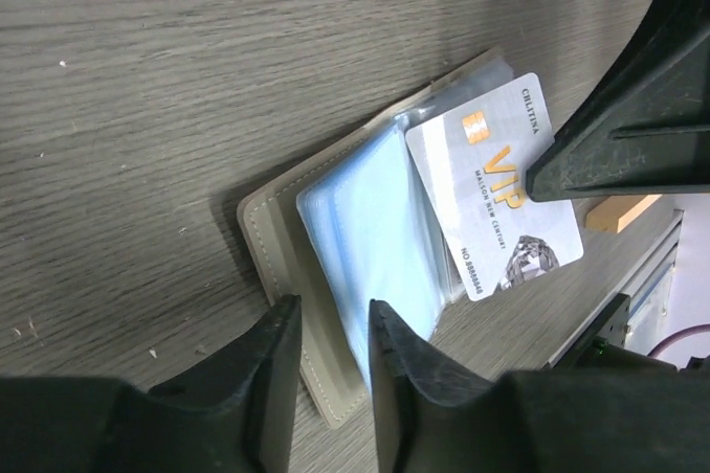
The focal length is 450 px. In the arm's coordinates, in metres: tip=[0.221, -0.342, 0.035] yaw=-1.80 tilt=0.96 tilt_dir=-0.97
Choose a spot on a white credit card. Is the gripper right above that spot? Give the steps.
White credit card: pixel (511, 234)
Where the gripper would land: (332, 308)
Error right in the image ≈ 0.087 m
Error up in the image ≈ 0.015 m
Image right, in the arm's axes = (cos(yaw), sin(yaw)) = (cos(-1.80), sin(-1.80)) = (-0.227, -0.974)
Image up, in the arm's axes = (-sin(yaw), cos(yaw)) = (0.974, -0.227)
Move = error right × image right + error up × image up = 0.087 × (-0.227, -0.974) + 0.015 × (0.974, -0.227) = (-0.005, -0.088) m
Target = tip + move = (0.221, -0.342) + (-0.005, -0.088) = (0.216, -0.430) m
Distance to move = √((-0.005)² + (-0.088)²) = 0.088 m
Lined up (within 0.02 m)? 0.088 ≥ 0.02, so no
